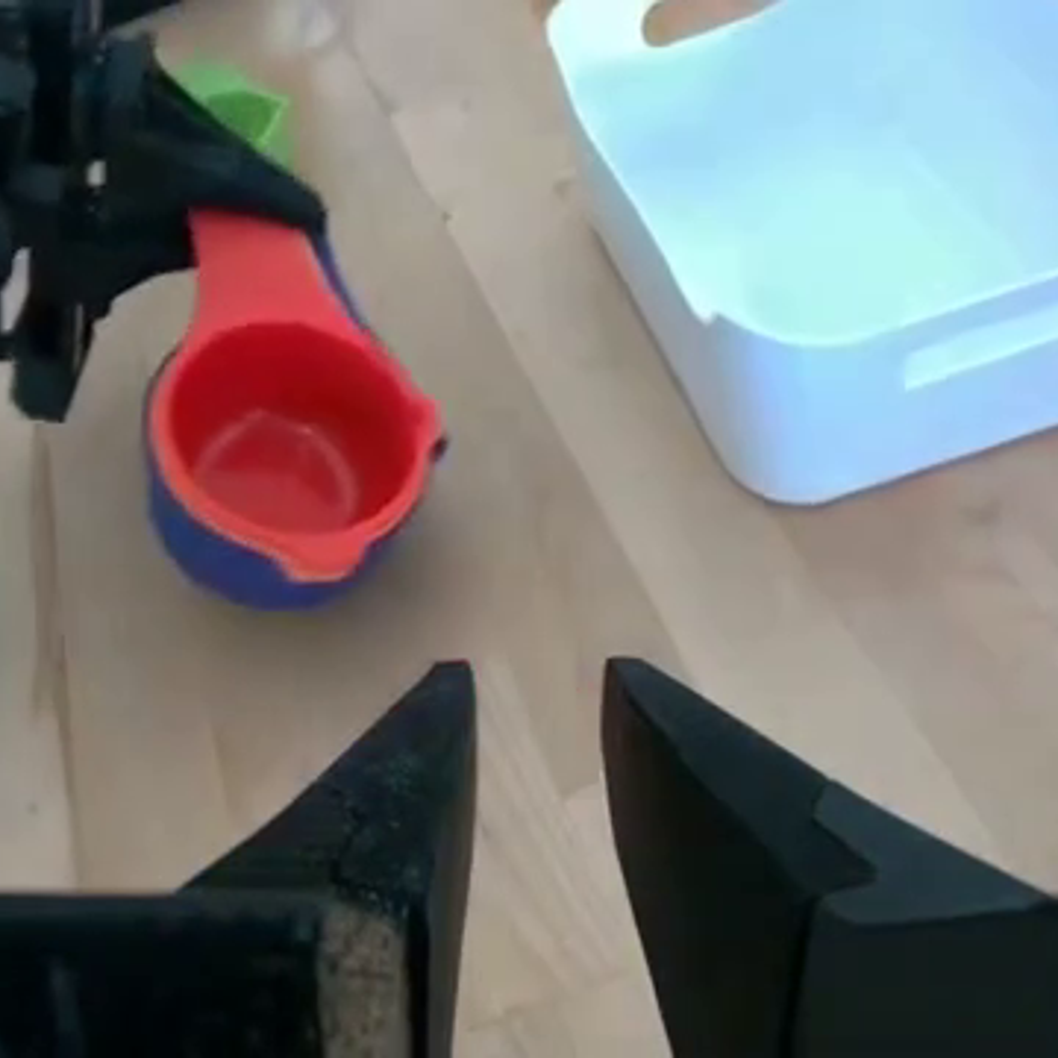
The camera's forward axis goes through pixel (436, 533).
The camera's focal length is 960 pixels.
<question>Using a camera-centered coordinate system with x right, y down, z forward, where is the red cup, in millimeters?</question>
<answer>(-48, -27, 286)</answer>
